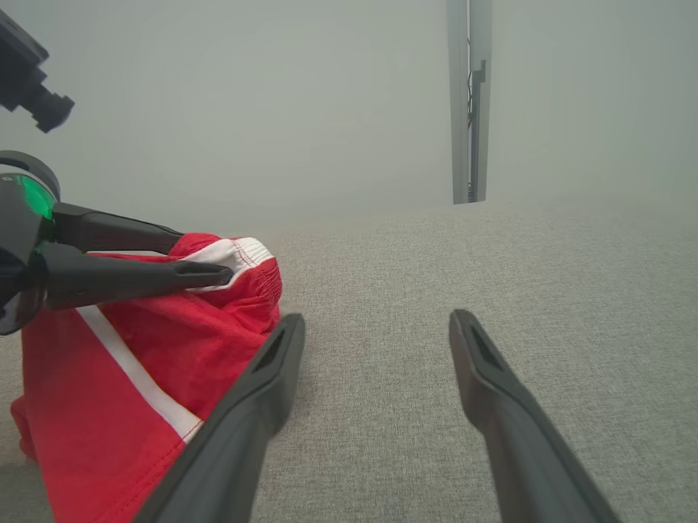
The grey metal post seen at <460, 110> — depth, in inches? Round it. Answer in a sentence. Looking through the camera, the grey metal post seen at <460, 110> is about 27 inches away.
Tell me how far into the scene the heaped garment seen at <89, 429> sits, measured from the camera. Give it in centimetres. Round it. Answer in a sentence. The heaped garment seen at <89, 429> appears at a camera distance of 16 centimetres.
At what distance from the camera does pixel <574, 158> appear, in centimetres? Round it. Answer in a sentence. The depth of pixel <574, 158> is 69 centimetres.
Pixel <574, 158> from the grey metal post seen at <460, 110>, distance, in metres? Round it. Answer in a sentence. The grey metal post seen at <460, 110> lies at a distance from pixel <574, 158> of about 0.25 metres.
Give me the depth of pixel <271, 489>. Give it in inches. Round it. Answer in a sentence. The range from the camera to pixel <271, 489> is 7 inches.
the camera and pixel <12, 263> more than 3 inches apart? yes
